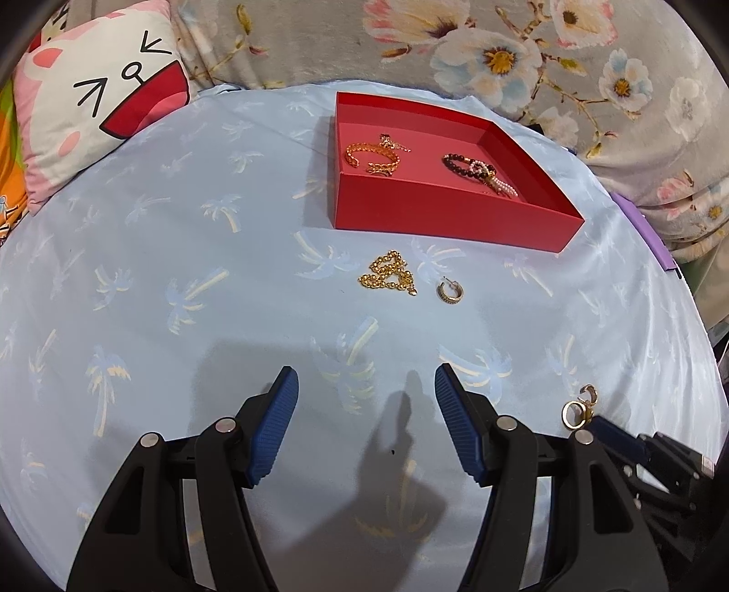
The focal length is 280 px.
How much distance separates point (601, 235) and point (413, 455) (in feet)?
1.311

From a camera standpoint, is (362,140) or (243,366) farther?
(362,140)

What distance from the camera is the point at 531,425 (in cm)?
13.4

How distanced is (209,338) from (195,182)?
0.581 ft

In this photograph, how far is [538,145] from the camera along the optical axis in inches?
15.36

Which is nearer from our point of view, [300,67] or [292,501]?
[292,501]

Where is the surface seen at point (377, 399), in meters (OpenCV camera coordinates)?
(0.006, 0.052, 0.135)

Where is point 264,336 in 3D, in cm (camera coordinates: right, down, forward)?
(-5.4, 2.2, 14.6)

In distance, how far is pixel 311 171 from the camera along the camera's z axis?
0.251 meters

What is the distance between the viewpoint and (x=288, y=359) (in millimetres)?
140

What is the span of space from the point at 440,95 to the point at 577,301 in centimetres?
47.0

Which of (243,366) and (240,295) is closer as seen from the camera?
(243,366)

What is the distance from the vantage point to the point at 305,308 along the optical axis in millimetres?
161

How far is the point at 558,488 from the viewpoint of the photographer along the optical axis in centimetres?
5.2

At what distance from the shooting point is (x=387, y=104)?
0.320m

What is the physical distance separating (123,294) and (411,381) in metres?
0.197

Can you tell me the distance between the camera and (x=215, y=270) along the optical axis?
0.166 metres
